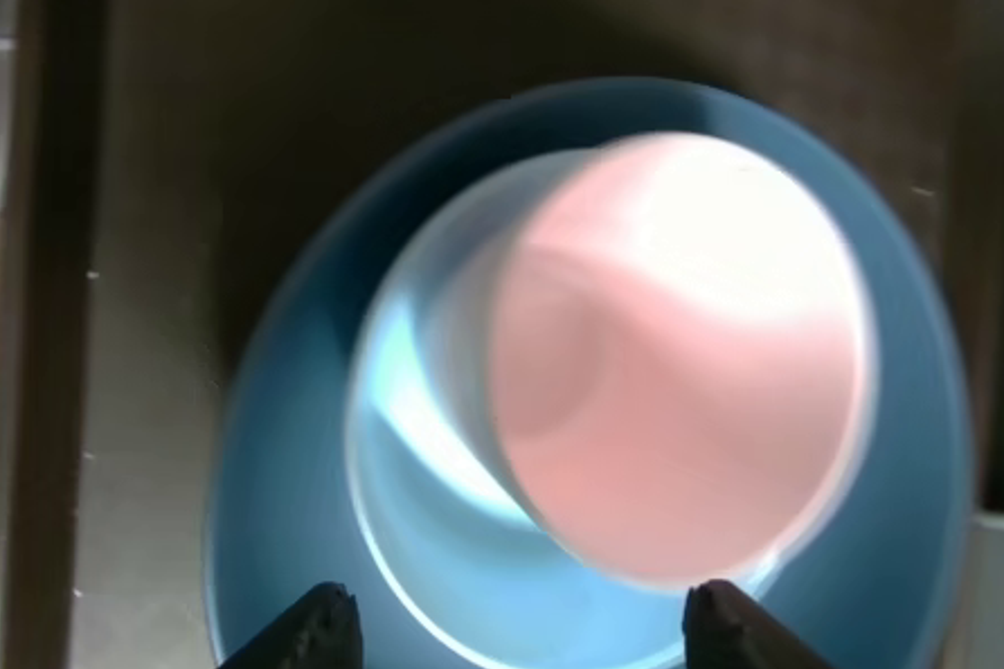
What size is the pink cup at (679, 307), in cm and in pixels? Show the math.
Physical size ~ 7.3 cm
Opposite edges: (679, 134), (679, 586)
Size in pixels = 586 - 134 = 452 px
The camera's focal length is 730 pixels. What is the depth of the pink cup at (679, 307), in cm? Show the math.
Distance from the camera = focal length * physical size / size in pixels = 730 * 7.3 / 452 = 11.8 cm
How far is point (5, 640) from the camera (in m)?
0.166
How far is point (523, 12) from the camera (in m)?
0.204
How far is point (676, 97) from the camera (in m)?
0.168
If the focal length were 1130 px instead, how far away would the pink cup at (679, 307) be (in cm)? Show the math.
Distance from the camera = focal length * physical size / size in pixels = 1130 * 7.3 / 452 = 18.2 cm
